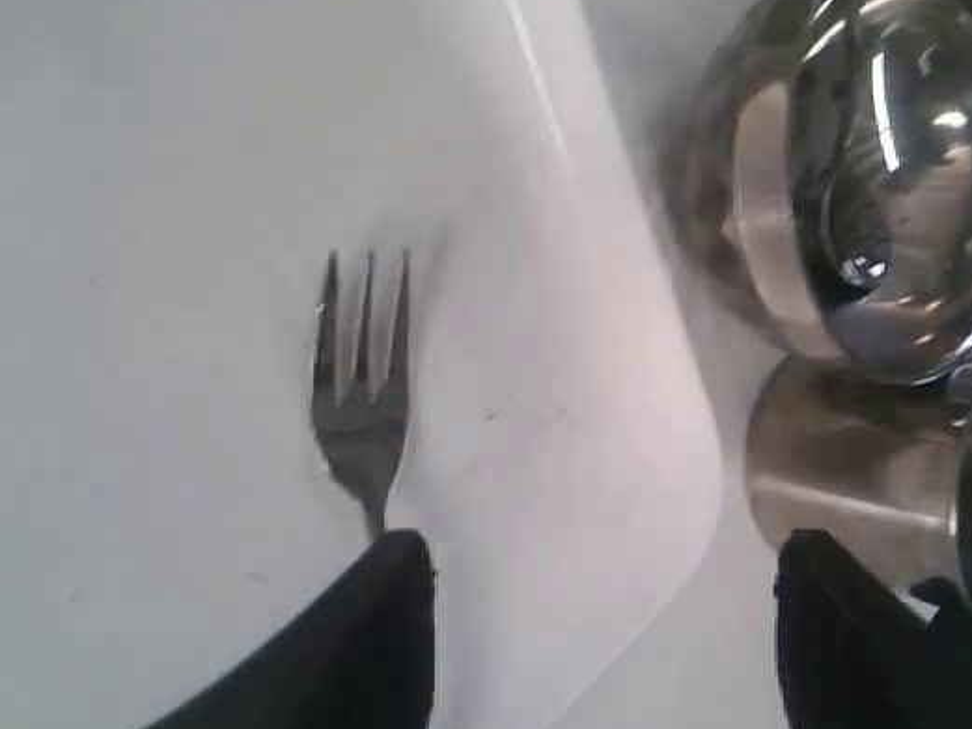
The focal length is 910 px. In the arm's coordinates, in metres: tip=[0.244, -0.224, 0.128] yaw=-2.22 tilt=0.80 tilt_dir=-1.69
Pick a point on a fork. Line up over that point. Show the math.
Fork: at (364, 396)
Where the gripper would land: (295, 507)
Error right in the picture ≈ 0.014 m
Error up in the picture ≈ 0.023 m
Picture right, in the arm's axes = (cos(yaw), sin(yaw)) = (cos(-2.22), sin(-2.22)) = (-0.605, -0.797)
Picture up, in the arm's axes = (-sin(yaw), cos(yaw)) = (0.797, -0.605)
Move = error right * picture right + error up * picture up = 0.014 * (-0.605, -0.797) + 0.023 * (0.797, -0.605) = (0.010, -0.025) m
New position = tip + move = (0.244, -0.224) + (0.010, -0.025) = (0.254, -0.249) m
Length of the move = sqrt(0.010^2 + (-0.025)^2) = 0.027 m
Lined up before moving (within 0.02 m)? 0.027 >= 0.02, so no
